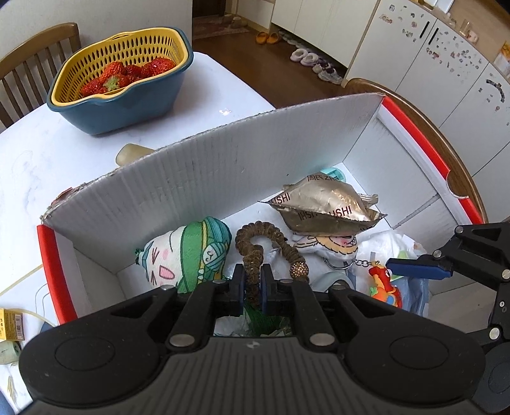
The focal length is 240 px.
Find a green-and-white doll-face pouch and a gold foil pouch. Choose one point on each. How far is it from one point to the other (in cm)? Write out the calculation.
Green-and-white doll-face pouch: at (188, 255), depth ~ 15.3 cm
Gold foil pouch: at (321, 205), depth ~ 17.2 cm
Offset across the image ~ 9.9 cm
Depth offset = 17.2 - 15.3 = 1.9 cm
Straight-line distance = sqrt(offset across the image**2 + depth offset**2) = sqrt(9.9**2 + 1.9**2) = 10.1 cm
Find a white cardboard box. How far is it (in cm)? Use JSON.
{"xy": [218, 172], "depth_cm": 15.6}
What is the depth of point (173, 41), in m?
0.249
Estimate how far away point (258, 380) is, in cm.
4.4
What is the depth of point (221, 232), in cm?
16.7
